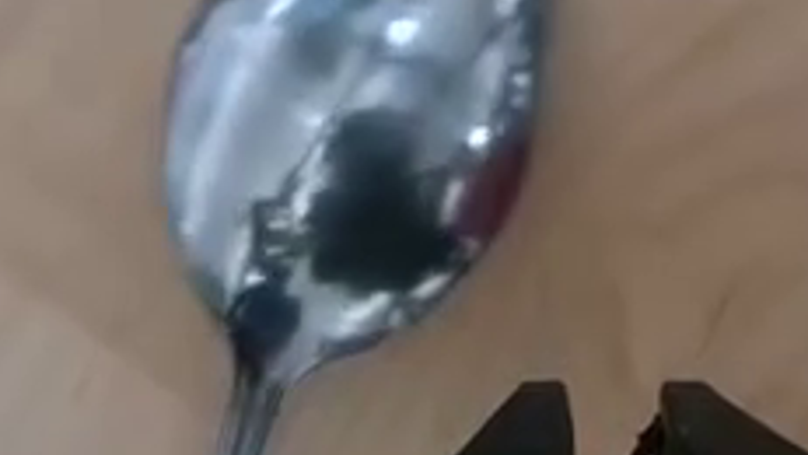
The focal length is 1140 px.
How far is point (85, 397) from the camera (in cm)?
13.3
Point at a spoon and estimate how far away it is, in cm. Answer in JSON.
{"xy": [362, 54], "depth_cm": 11.9}
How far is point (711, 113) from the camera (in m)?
0.131
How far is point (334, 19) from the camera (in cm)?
11.8
